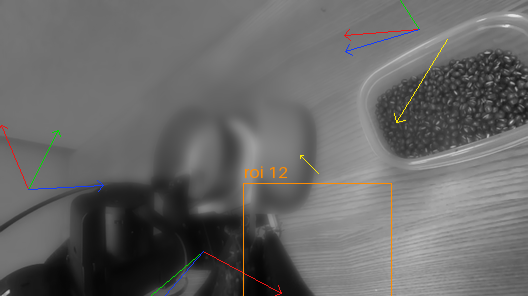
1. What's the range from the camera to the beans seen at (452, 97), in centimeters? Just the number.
26.7
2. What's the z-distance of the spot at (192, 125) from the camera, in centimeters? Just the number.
46.4
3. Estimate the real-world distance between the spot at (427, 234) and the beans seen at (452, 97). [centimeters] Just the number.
14.9
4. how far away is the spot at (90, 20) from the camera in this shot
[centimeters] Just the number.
49.4
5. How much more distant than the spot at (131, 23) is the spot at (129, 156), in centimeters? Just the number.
20.0
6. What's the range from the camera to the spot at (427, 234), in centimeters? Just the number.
29.3
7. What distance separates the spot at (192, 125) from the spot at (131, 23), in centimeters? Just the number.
24.9
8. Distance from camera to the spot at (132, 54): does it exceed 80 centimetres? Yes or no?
No
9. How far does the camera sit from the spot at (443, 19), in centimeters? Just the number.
32.4
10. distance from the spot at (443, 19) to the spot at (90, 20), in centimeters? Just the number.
57.3
